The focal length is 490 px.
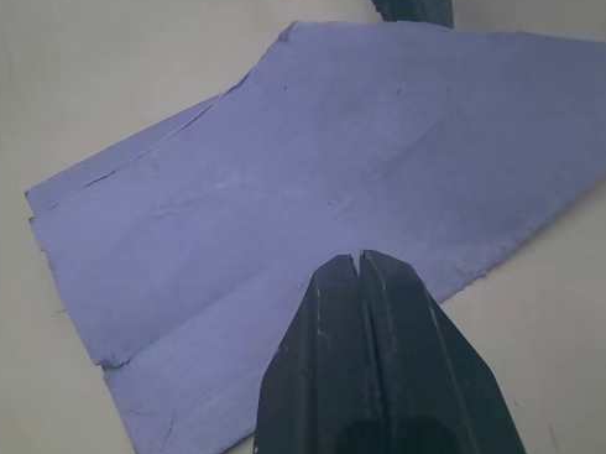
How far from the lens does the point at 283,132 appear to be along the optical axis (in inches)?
5.02

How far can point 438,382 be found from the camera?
6.2 cm

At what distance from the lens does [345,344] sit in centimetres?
6.8

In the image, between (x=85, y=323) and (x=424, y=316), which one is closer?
(x=424, y=316)

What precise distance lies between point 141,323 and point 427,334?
64 mm

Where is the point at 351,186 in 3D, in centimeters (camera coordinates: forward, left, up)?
(11.9, -1.2, 1.0)

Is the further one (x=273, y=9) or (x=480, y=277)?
(x=273, y=9)

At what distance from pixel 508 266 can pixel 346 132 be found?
5.1 centimetres

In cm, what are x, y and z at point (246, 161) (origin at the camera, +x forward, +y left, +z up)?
(12.5, 1.4, 1.7)

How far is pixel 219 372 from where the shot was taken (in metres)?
0.098

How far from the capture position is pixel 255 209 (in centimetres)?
11.8

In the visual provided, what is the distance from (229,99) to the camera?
135mm

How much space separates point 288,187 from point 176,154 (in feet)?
0.105

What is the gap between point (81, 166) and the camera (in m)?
0.129

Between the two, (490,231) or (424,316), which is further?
(490,231)

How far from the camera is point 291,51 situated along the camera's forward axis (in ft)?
0.454

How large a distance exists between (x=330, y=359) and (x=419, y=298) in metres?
0.018

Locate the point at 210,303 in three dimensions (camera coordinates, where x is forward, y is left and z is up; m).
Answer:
(0.107, 0.020, -0.017)

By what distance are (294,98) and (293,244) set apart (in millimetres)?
43

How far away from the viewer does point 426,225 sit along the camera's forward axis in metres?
0.110

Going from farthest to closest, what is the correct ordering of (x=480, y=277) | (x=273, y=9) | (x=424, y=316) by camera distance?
(x=273, y=9) → (x=480, y=277) → (x=424, y=316)

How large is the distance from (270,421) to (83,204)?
0.084 metres

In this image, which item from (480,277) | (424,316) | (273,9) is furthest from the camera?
(273,9)
